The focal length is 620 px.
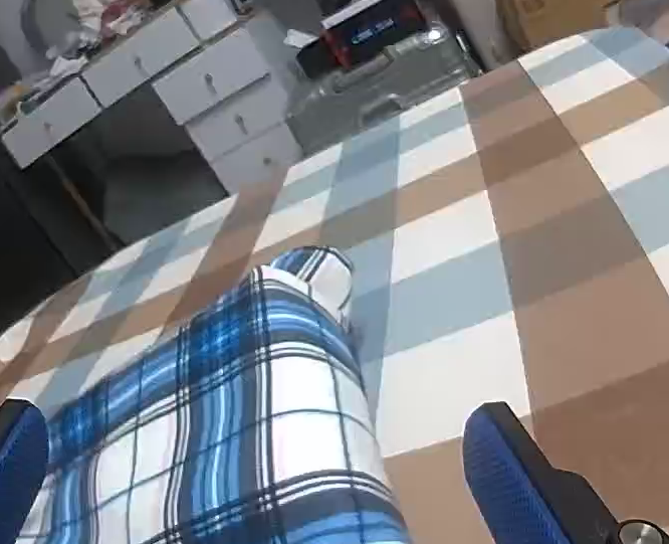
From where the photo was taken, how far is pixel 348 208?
1.560 feet

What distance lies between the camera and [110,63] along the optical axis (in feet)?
5.58

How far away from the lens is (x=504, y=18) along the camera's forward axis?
1400 millimetres

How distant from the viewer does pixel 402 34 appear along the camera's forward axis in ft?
4.56

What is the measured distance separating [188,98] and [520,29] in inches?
38.78

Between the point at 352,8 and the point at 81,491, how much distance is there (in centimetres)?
136.0

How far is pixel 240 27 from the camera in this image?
1.65 meters

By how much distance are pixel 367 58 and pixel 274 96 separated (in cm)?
38.9

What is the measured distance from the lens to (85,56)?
5.768 feet

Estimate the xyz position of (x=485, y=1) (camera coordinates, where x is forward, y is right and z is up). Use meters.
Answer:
(1.469, 0.412, 0.692)

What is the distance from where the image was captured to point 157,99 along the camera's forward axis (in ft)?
6.30

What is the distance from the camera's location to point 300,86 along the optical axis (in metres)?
1.61

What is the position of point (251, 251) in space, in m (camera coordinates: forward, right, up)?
(0.506, -0.068, 0.016)

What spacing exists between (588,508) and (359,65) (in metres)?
1.45

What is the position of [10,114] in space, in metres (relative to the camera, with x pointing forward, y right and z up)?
(1.862, -1.107, 0.538)

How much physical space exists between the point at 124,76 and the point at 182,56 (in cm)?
19.7

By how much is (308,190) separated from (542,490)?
47.9cm

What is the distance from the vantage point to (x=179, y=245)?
2.006ft
